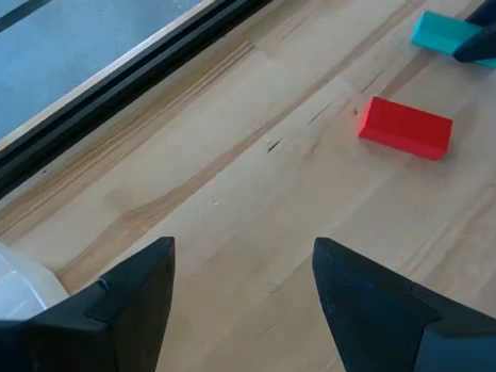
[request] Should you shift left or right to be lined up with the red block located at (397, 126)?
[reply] right
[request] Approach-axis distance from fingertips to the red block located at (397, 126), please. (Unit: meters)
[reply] 0.160 meters
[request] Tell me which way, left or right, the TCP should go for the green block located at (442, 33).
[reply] right
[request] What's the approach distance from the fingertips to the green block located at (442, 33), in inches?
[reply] 8.5 inches
